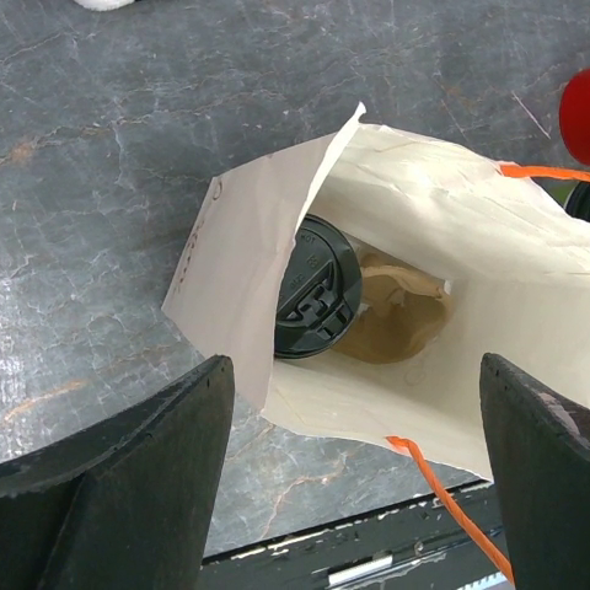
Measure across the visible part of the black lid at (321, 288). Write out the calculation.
Real span ~ 8.1 cm
Endpoints: (301, 357), (339, 232)
Span in the image = sqrt((339 - 301)**2 + (357 - 232)**2) = 131 px
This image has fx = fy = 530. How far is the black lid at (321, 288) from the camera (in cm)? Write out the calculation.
Depth = focal length * real span / span in the image = 530 * 8.1 / 131 = 32.8 cm
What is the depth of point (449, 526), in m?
0.569
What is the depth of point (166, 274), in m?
0.412
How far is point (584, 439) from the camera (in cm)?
8.5
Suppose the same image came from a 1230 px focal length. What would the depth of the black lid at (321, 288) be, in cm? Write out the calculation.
Depth = focal length * real span / span in the image = 1230 * 8.1 / 131 = 76.1 cm
